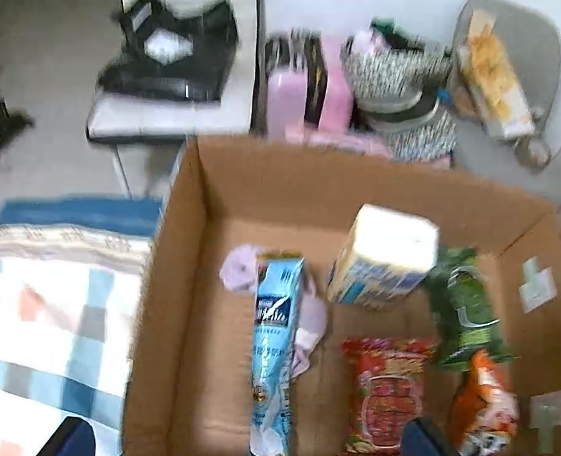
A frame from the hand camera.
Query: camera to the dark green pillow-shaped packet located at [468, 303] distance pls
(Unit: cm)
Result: 29.1 cm
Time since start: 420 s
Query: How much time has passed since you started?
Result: 420 seconds.
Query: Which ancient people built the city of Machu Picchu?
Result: The Inca built Machu Picchu.
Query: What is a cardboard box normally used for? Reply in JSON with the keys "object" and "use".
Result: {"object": "cardboard box", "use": "storing, packing and carrying things"}
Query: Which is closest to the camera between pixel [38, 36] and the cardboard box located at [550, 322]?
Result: the cardboard box located at [550, 322]
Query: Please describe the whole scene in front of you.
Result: I'm looking down into an open brown cardboard box with a blue packet, a red packet, a green packet, an orange-red packet, a small pale carton and a crumpled greyish cloth inside. To the left is fabric with blue and white checks. Behind the box are a white surface with a shiny black item on it, something pink, and a grey seat or similar object with more things on it.
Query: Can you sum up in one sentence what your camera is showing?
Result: An open cardboard box holding several colourful packets, a small carton and a crumpled cloth, with assorted belongings in the background.
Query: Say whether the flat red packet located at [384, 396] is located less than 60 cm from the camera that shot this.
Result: yep
